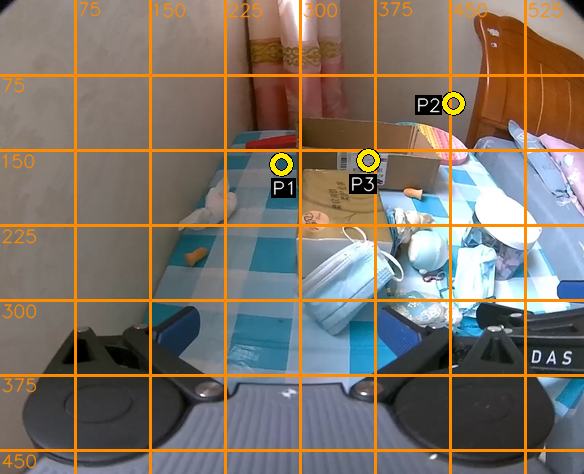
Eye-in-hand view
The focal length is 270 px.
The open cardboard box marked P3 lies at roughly 15 in from the camera.
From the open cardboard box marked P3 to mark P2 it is 43 in.
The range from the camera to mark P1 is 19 in.
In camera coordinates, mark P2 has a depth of 40 in.
